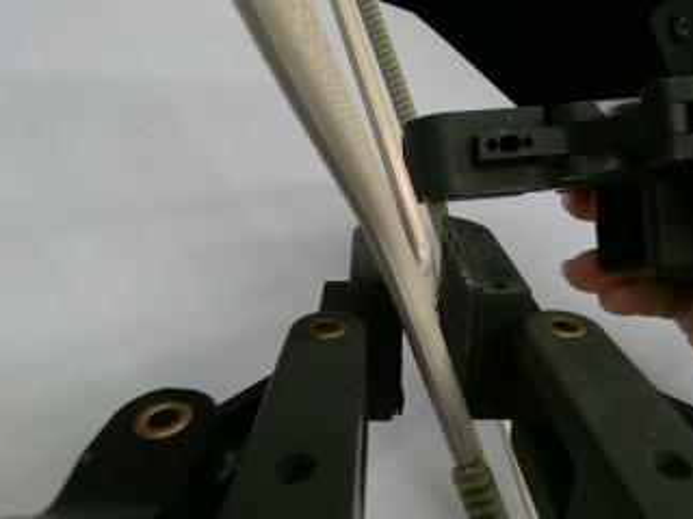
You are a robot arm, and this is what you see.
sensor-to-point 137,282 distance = 0.18 m
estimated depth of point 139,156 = 0.22 m
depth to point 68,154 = 0.20 m
